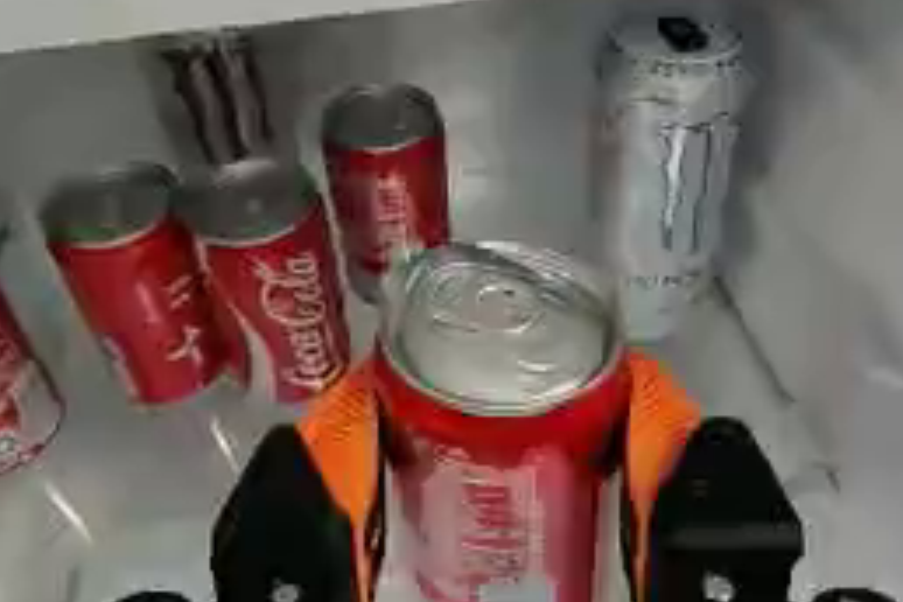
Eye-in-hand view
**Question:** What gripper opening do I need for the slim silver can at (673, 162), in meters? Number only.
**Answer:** 0.049

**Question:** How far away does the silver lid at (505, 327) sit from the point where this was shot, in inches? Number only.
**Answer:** 6.9

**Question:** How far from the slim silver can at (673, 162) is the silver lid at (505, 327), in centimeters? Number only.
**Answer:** 18.6

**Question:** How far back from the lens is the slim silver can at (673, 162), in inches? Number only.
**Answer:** 13.4

